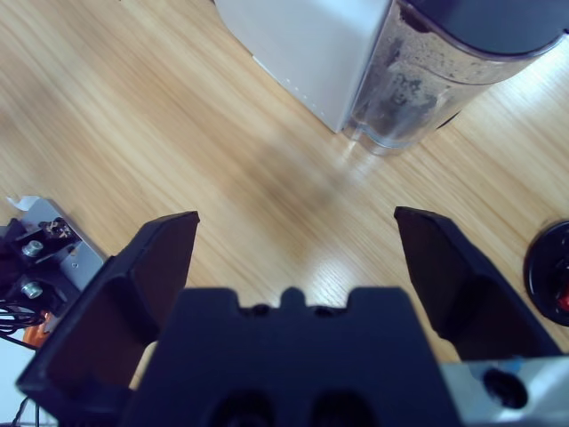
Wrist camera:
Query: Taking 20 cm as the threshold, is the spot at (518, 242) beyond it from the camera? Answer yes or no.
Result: Yes
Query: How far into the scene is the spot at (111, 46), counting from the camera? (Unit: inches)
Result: ~11.5 in
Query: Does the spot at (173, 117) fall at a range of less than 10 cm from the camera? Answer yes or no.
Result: No
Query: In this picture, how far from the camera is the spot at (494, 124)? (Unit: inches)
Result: ~10.8 in
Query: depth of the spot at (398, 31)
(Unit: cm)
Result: ~13.0 cm
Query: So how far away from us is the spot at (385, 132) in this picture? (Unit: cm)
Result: ~23.0 cm
